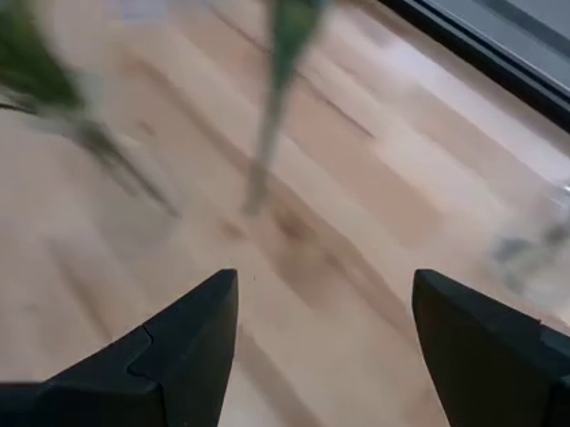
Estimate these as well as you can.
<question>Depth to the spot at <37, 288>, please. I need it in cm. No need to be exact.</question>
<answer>36 centimeters</answer>
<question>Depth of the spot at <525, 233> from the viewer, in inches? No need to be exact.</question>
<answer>13 inches</answer>
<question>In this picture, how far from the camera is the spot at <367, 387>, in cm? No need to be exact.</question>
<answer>30 centimeters</answer>
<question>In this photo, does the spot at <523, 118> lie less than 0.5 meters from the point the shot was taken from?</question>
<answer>yes</answer>
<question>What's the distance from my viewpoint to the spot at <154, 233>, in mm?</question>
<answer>367 millimeters</answer>
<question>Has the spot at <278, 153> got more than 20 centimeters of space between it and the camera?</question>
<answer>yes</answer>
